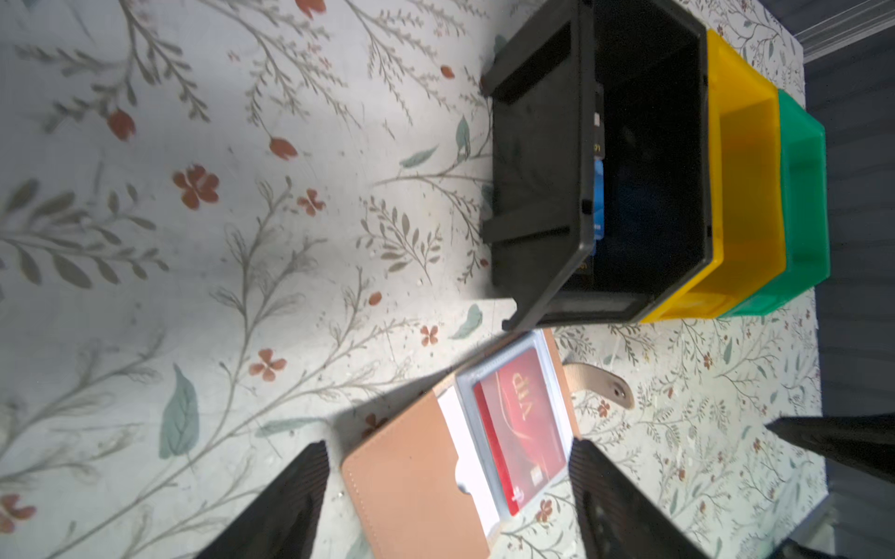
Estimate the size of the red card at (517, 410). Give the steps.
Physical size ~ 8.4 cm
Opposite edges: (504, 365), (540, 489)
Size in pixels = sqrt((540 - 504)**2 + (489 - 365)**2) = 129 px
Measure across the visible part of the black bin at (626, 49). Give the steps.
Physical size ~ 12.8 cm
Opposite edges: (493, 166), (707, 160)
Size in pixels = sqrt((707 - 493)**2 + (166 - 160)**2) = 214 px
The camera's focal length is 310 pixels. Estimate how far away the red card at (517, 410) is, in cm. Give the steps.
Distance = focal length * physical size / size in pixels = 310 * 8.4 / 129 = 20.2 cm
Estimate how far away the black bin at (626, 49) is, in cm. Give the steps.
Distance = focal length * physical size / size in pixels = 310 * 12.8 / 214 = 18.5 cm
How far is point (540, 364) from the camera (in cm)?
21.7
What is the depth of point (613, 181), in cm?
23.8
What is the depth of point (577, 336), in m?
0.247
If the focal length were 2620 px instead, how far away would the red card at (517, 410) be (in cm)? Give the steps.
Distance = focal length * physical size / size in pixels = 2620 * 8.4 / 129 = 170.6 cm
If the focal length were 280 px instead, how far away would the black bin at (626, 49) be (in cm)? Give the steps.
Distance = focal length * physical size / size in pixels = 280 * 12.8 / 214 = 16.7 cm
